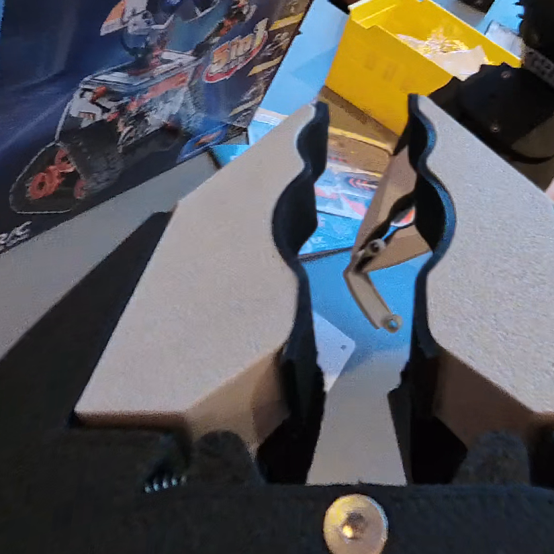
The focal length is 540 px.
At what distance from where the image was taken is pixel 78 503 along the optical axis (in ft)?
0.221

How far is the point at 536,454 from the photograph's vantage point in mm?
66

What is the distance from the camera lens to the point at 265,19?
0.353 m

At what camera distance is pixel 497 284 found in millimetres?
78

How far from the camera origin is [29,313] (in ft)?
1.090

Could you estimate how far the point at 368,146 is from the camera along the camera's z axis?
0.556 meters

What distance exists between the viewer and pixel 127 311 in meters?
0.084

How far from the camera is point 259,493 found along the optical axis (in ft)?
0.198
